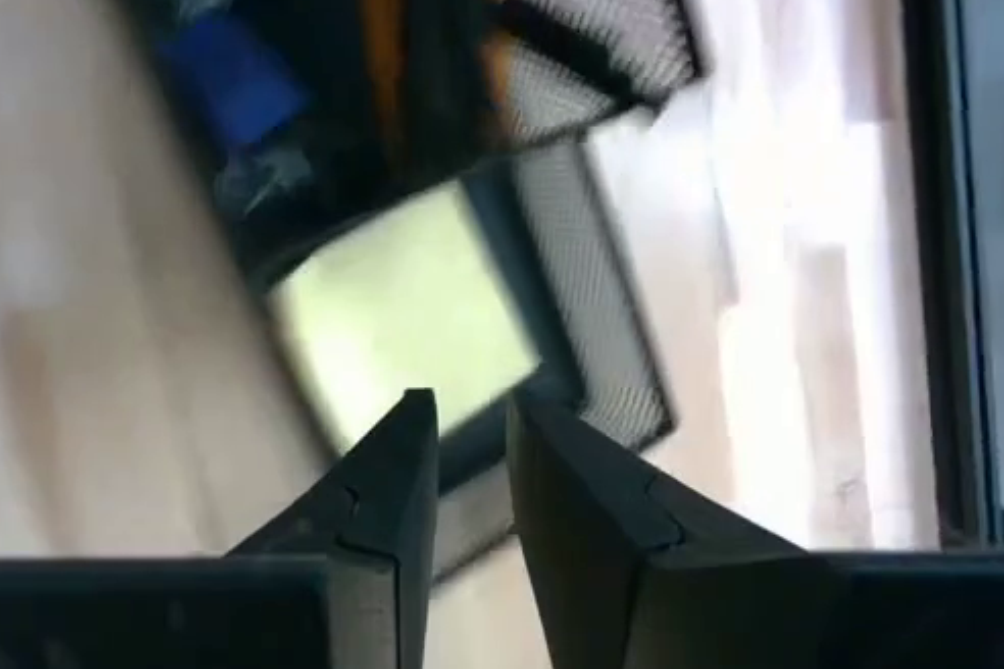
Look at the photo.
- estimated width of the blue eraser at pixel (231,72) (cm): 2.7
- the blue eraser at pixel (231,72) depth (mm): 195
